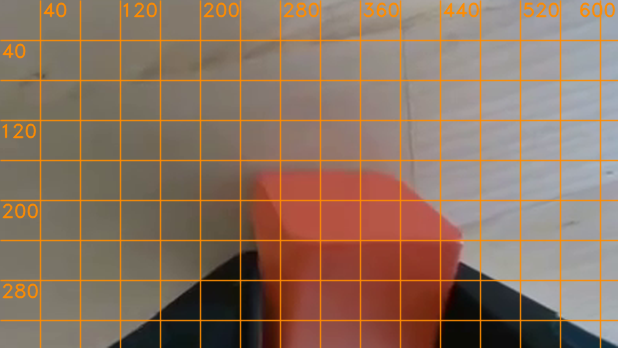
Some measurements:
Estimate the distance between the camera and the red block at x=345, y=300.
around 81 millimeters

